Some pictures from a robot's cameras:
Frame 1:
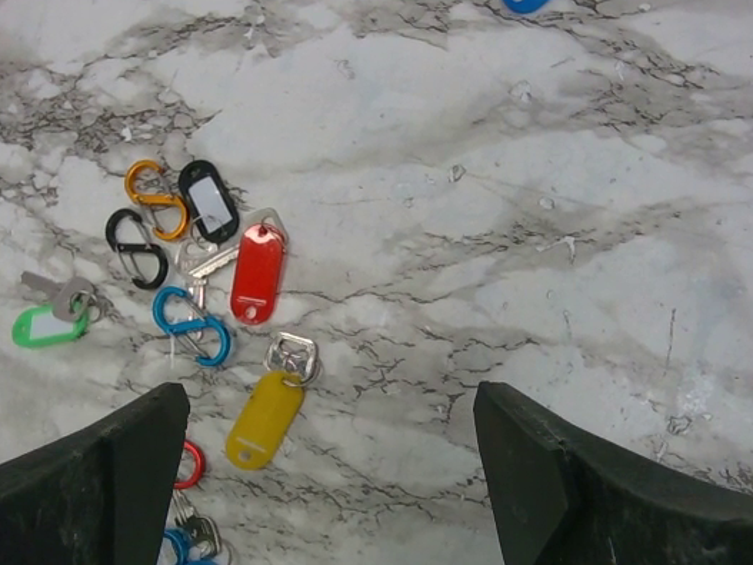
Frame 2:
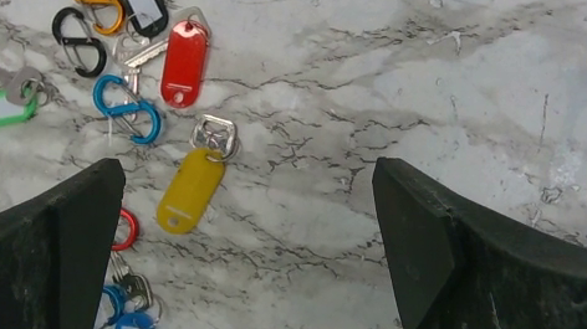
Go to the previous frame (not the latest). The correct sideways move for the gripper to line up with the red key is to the left.
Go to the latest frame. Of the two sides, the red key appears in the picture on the left.
